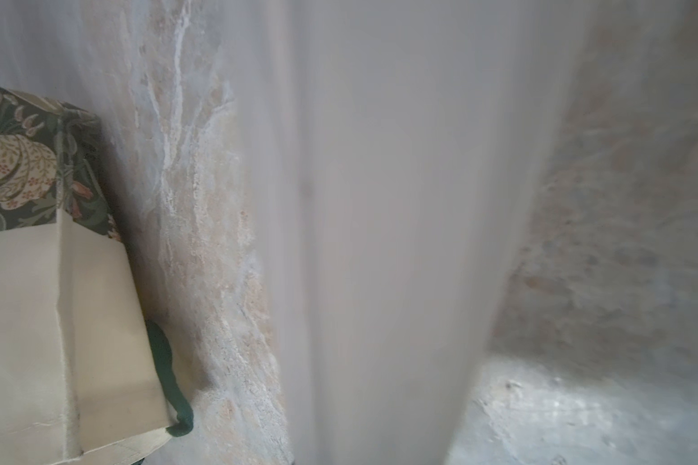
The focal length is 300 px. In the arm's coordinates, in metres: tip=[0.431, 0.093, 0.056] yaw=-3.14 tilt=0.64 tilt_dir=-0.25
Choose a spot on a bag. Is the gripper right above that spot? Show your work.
Bag: at (4, 311)
Going straight down, the gripper lands at: (415, 369)
Offset right in the image: about -0.233 m
Offset up in the image: about -0.007 m, ignoring height (the point only appears above the landing spot because of the viewpoint)
Image right, in the arm's axes = (cos(yaw), sin(yaw)) = (cos(-3.14), sin(-3.14)) = (-1.000, -0.002)
Image up, in the arm's axes = (-sin(yaw), cos(yaw)) = (0.002, -1.000)
Move = offset right * image right + offset up * image up = -0.233 * (-1.000, -0.002) + (-0.007) * (0.002, -1.000) = (0.233, 0.007) m
Target = tip + move = (0.431, 0.093) + (0.233, 0.007) = (0.664, 0.100) m
Length of the move = sqrt(0.233^2 + 0.007^2) = 0.233 m
Lined up (within 0.02 m)? 0.233 >= 0.02, so no
